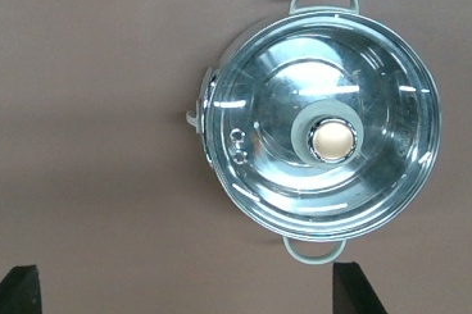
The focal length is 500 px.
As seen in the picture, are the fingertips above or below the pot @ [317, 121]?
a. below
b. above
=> a
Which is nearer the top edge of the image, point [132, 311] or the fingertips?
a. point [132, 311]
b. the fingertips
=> b
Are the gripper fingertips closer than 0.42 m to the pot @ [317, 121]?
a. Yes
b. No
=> a
